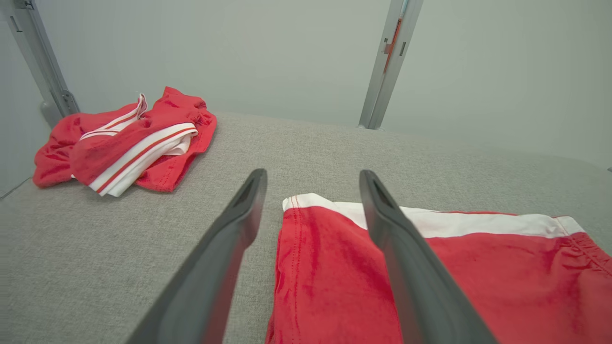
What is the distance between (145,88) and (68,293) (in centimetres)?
72.4

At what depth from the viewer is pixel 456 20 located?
1.945 feet

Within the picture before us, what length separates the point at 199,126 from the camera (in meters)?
0.363

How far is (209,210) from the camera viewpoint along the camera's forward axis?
241 mm

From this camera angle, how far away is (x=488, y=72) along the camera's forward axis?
66.0 centimetres

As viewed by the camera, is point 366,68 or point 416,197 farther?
point 366,68

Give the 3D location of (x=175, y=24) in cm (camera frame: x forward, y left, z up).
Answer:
(62.1, 35.2, 37.8)

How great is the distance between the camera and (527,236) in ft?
0.688

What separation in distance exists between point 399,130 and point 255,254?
69.6 cm

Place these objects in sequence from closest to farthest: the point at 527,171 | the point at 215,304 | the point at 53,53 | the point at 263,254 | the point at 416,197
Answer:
the point at 215,304, the point at 263,254, the point at 416,197, the point at 527,171, the point at 53,53

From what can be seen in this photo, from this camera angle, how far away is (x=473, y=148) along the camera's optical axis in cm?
43.7

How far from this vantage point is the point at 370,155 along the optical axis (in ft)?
1.183

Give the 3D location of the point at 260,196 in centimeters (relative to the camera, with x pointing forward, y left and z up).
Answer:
(9.3, 1.8, -1.3)

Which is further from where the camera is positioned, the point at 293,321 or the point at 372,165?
the point at 372,165

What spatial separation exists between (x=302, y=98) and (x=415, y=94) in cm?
34.2

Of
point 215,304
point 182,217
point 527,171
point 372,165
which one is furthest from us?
point 527,171

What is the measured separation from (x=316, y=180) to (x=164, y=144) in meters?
0.189

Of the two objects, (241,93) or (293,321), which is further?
(241,93)

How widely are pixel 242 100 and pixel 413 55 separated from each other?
0.520m

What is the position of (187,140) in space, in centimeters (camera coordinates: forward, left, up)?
(31.6, 16.0, 3.2)

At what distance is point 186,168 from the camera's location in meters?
0.280

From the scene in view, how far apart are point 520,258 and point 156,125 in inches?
15.54

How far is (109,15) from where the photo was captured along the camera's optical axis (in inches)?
24.00
